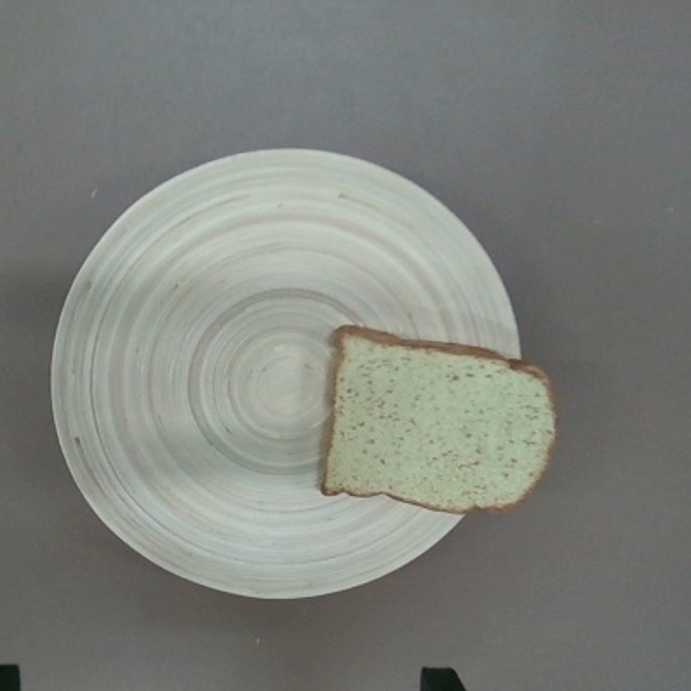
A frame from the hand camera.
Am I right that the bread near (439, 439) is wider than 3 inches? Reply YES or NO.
YES.

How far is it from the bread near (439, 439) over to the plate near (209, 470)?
16 centimetres.

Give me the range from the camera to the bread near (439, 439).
43 centimetres.

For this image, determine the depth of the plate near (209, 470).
47 centimetres.

